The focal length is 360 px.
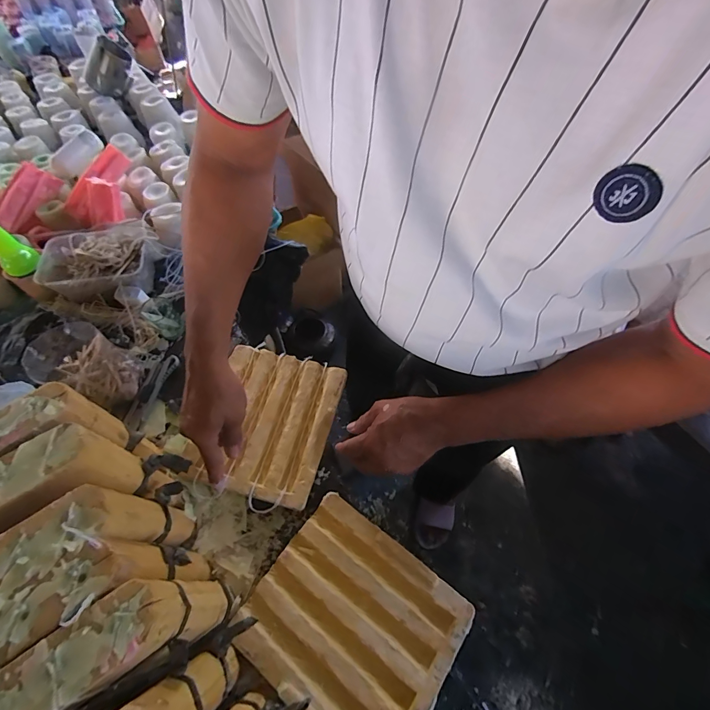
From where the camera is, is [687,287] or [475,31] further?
[687,287]

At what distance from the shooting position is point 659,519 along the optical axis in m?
1.297

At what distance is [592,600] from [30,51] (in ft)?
8.316

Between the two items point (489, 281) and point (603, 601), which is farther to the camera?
point (603, 601)

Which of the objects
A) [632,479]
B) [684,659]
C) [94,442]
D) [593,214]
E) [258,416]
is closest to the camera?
[593,214]

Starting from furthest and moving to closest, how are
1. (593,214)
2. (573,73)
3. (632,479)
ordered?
(632,479) > (593,214) > (573,73)

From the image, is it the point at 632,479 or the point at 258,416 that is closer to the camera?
the point at 258,416

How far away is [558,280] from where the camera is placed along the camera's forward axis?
0.731 ft

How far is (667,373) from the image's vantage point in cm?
29.4

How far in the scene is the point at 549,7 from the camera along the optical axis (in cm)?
13.7

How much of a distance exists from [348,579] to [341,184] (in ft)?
1.390

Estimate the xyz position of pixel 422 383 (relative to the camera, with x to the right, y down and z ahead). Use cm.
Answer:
(13.1, 5.3, 69.8)

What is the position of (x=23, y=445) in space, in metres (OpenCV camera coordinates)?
(-0.293, 0.080, 0.321)

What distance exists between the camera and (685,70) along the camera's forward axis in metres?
0.133

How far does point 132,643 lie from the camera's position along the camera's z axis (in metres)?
0.248

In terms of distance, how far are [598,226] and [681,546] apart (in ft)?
5.329

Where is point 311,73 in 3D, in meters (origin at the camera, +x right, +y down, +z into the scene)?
(-0.025, -0.161, 0.206)

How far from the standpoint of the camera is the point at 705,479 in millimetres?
1271

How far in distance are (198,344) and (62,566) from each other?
230mm

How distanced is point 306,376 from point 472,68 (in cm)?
45.3

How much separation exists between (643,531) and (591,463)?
0.872 ft

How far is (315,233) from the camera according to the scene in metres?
1.373

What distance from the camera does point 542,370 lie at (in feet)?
1.239
